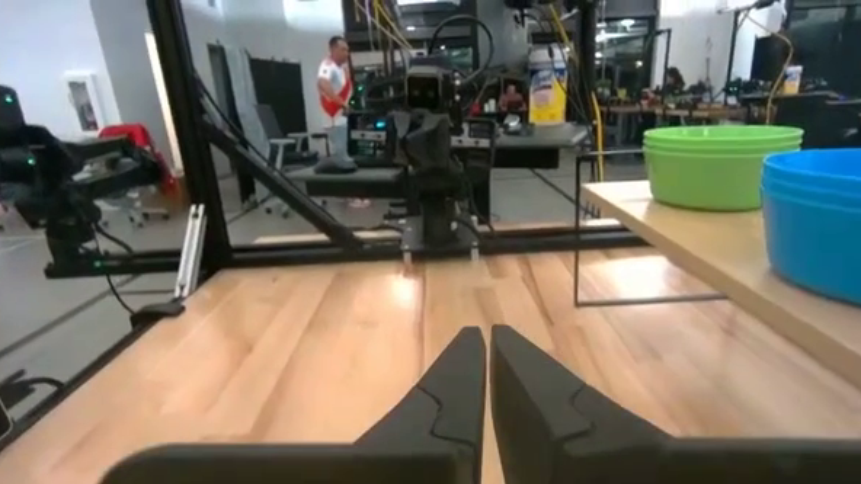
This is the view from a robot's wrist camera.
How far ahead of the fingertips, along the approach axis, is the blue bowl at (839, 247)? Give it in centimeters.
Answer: The along-axis distance from the fingertips to the blue bowl at (839, 247) works out to 10.3 centimeters.
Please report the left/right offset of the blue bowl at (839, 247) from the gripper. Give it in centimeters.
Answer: The off-center distance of the blue bowl at (839, 247) from the gripper centerline is 16.7 centimeters right.
